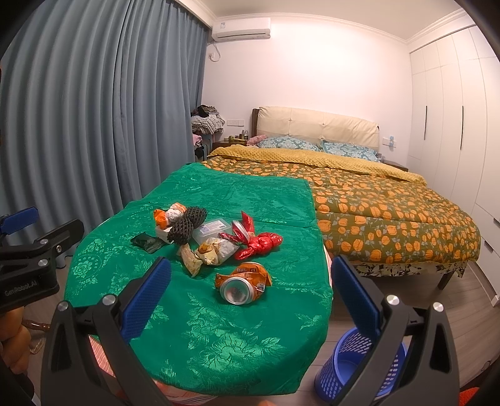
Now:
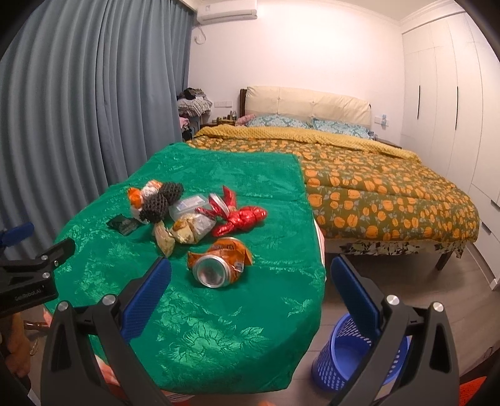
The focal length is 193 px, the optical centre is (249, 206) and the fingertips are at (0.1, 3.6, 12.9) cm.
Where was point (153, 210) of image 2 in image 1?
[181, 233]
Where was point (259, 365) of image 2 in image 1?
[276, 370]
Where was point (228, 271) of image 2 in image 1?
[252, 290]
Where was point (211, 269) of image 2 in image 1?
[236, 289]
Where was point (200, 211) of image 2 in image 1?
[224, 236]
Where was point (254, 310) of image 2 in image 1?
[273, 324]
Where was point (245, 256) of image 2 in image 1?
[266, 279]
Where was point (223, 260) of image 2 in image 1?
[247, 282]
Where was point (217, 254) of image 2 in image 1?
[242, 276]
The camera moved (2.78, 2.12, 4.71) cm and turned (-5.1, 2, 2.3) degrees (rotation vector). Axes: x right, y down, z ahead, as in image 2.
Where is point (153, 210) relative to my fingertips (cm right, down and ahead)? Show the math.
Same point in image 1: (181, 233)
Lens distortion: too large to triangulate
Estimated depth ≈ 32.7 cm
Right of the camera ≈ -17.9 cm
Down from the camera ≈ 0.8 cm
From the fingertips = (right, down, depth) - fingertips = (-17.9, 0.8, 32.7) - (0.1, 3.6, 12.9) = (-18.0, -2.8, 19.8) cm
If I closed now, would that point be between the fingertips? no
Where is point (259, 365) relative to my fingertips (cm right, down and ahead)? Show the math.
Same point in image 1: (276, 370)
Lens distortion: too large to triangulate
Estimated depth ≈ 17.2 cm
Right of the camera ≈ 1.2 cm
Down from the camera ≈ 19.1 cm
From the fingertips = (right, down, depth) - fingertips = (1.2, 19.1, 17.2) - (0.1, 3.6, 12.9) = (1.1, 15.5, 4.3) cm
If I closed now, would that point be between the fingertips? no
